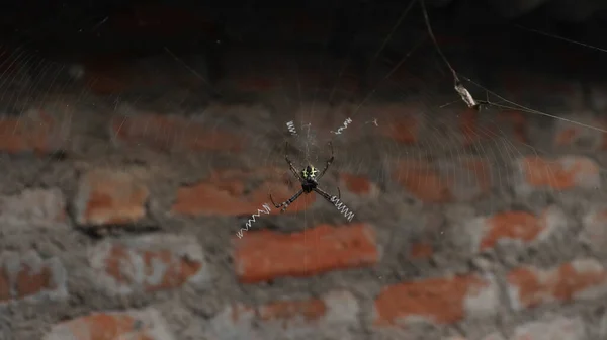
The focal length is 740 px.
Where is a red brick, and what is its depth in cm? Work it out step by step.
Pixel: (236, 196)
Edges: (176, 198), (315, 195)
Apparent size = √((315 − 176)² + (198 − 195)²) = 139 px
Physical size ≈ 21.0 cm
Distance = focal length × physical size / apparent size = 740 × 21.0 / 139 = 111.8 cm
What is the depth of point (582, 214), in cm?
127.8
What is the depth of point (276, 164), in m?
1.17
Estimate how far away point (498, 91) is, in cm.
120.7
